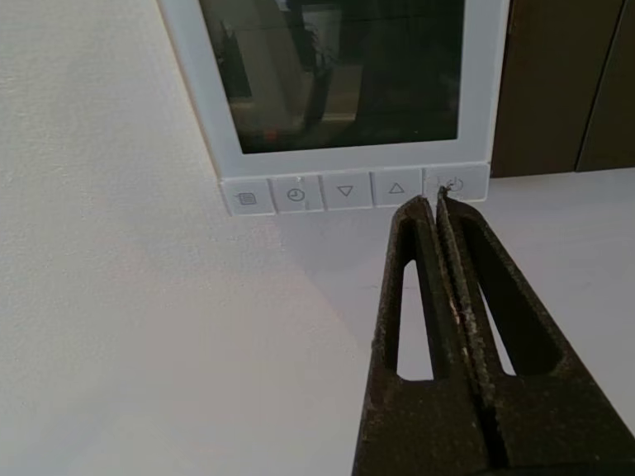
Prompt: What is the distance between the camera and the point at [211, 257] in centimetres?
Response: 21.5 centimetres

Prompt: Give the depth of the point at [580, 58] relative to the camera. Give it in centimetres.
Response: 13.8 centimetres

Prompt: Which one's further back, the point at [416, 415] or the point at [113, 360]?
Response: the point at [113, 360]

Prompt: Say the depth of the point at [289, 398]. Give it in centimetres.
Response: 28.8 centimetres

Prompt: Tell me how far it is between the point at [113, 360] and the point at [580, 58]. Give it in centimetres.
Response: 23.8 centimetres

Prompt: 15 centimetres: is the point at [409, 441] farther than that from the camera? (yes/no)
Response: no

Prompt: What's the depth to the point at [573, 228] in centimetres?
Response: 19.8 centimetres

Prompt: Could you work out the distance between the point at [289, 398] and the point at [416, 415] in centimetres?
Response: 22.1 centimetres

